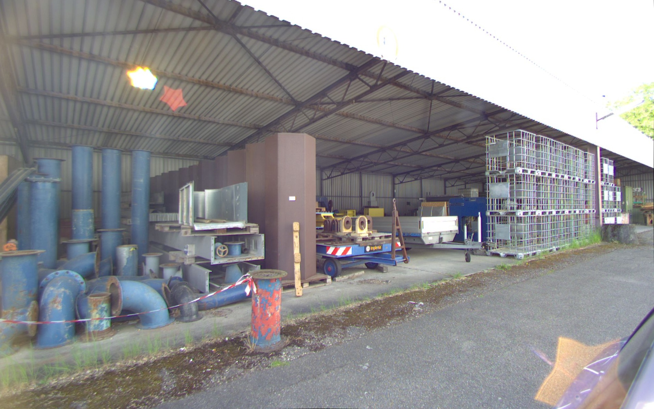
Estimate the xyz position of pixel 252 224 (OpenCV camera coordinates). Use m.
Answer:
(-1.16, 0.38, 5.59)

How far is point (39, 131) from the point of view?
1288 centimetres

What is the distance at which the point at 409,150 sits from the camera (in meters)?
20.0

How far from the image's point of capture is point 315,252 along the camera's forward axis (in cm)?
682

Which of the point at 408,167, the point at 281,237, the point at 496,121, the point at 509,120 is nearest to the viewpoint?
the point at 281,237

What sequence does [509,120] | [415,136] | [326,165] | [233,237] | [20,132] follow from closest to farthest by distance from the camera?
[233,237], [20,132], [509,120], [415,136], [326,165]

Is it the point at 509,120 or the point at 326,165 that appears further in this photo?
the point at 326,165

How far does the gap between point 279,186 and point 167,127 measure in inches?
381

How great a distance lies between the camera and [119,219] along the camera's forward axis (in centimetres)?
643

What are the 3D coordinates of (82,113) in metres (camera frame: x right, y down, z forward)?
(-8.18, -2.86, 11.51)

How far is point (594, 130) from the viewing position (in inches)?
528

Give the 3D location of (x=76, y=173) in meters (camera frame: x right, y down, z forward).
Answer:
(-4.42, -0.47, 6.06)

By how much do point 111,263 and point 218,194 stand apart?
215 cm

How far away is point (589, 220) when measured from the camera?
14.3 metres

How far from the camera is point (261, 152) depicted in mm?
6760

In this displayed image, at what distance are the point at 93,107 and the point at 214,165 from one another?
226 inches

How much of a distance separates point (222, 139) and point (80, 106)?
5.66 m

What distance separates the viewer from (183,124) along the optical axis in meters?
13.3

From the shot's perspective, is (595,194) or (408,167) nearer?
(595,194)

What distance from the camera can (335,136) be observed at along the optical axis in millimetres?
16423

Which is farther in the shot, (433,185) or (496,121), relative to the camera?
(433,185)

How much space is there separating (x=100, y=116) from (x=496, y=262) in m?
13.3

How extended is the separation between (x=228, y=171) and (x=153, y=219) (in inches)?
82.0
